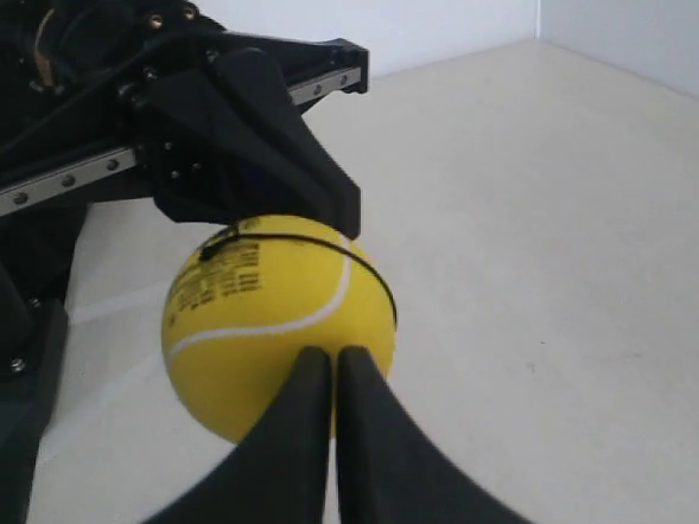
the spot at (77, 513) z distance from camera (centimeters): 33.2
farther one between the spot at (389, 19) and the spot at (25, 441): spot at (389, 19)
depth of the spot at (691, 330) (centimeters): 38.3
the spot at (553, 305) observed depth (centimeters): 41.8
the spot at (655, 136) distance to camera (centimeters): 59.6
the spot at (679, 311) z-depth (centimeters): 39.8
